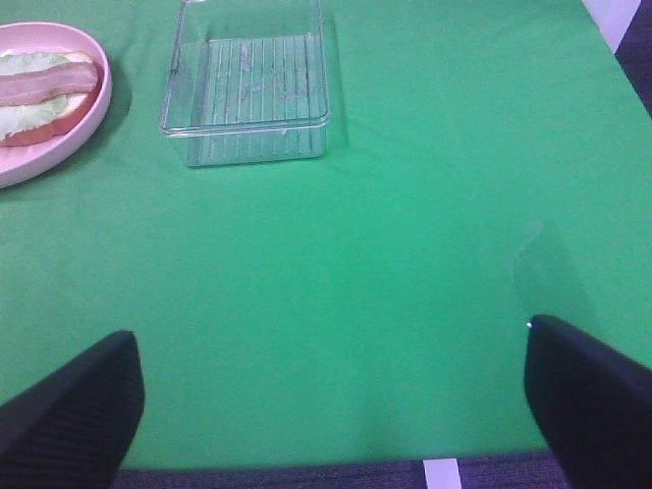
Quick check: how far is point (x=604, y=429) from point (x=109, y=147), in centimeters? They're about 44.4cm apart.
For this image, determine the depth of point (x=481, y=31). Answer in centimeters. Its depth is about 51.7cm.
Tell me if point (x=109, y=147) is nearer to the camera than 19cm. no
